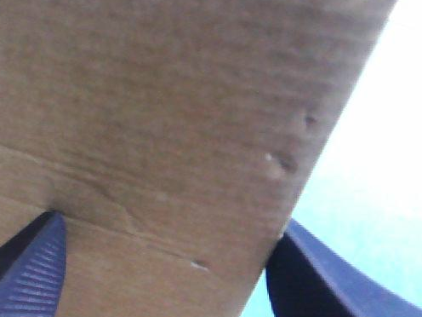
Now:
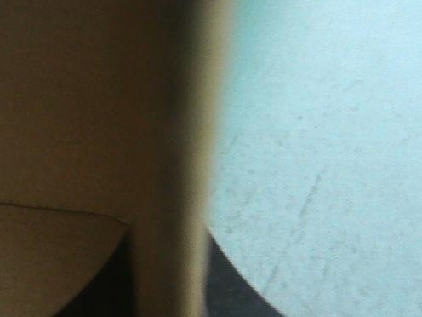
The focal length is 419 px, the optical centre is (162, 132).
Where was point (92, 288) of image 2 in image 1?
on the gripper
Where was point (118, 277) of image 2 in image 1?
on the gripper
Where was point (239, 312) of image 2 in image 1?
on the gripper
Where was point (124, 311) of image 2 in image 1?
on the gripper
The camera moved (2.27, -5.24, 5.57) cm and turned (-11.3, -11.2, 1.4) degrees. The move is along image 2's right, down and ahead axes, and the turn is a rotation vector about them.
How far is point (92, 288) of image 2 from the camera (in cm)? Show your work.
Match in image 1: it moves with the camera, so can't triangulate
Depth ≈ 8.0 cm
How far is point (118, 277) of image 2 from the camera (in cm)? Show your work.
Match in image 1: it moves with the camera, so can't triangulate
Depth ≈ 8.4 cm
